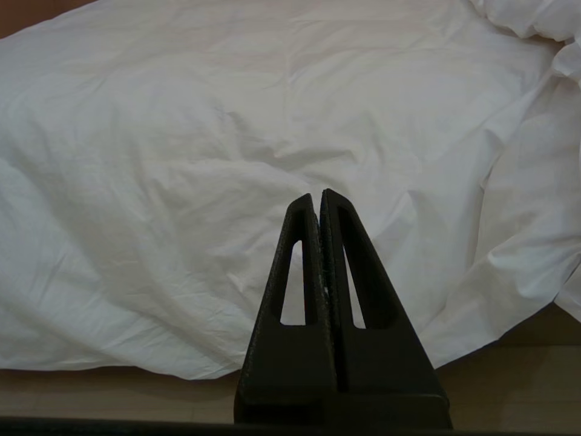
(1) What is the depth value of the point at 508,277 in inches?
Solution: 14.2 inches
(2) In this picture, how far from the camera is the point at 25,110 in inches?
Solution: 20.7 inches
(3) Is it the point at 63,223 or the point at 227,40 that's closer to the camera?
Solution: The point at 63,223
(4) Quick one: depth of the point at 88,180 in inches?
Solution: 20.2 inches
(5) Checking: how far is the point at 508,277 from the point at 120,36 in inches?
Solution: 32.2 inches
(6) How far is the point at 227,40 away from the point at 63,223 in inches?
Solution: 17.3 inches
